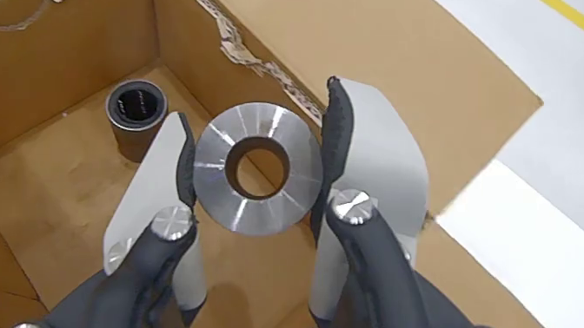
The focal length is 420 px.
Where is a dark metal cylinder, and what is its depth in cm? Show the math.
Pixel: (137, 103)
Edges: (116, 144), (150, 82)
Size in the image = √((150 - 116)² + (144 - 82)²) = 71 px
True size ≈ 6.1 cm
Depth = focal length × true size / size in the image = 420 × 6.1 / 71 = 36.1 cm
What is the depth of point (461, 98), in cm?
27.7
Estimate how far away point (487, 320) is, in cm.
21.9
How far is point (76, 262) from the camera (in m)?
0.346
